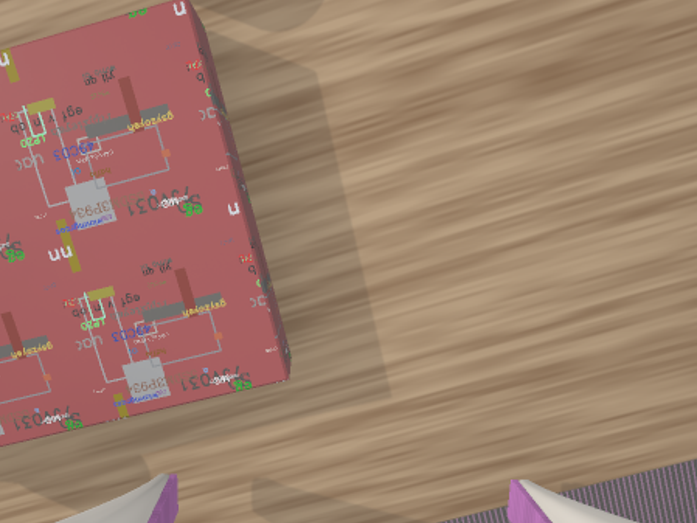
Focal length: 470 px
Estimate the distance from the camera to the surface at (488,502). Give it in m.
That's 0.175 metres.
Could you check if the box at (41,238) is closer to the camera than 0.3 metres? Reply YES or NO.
YES.
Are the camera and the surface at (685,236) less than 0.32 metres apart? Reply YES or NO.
YES.
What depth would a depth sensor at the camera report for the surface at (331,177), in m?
The camera is 0.157 metres from the surface at (331,177).
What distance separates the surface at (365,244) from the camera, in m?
Roughly 0.161 metres from the viewpoint.
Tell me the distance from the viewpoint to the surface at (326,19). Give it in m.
It's 0.152 metres away.
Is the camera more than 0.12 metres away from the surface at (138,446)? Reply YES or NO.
YES.
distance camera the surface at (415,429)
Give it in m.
About 0.170 metres from the camera.
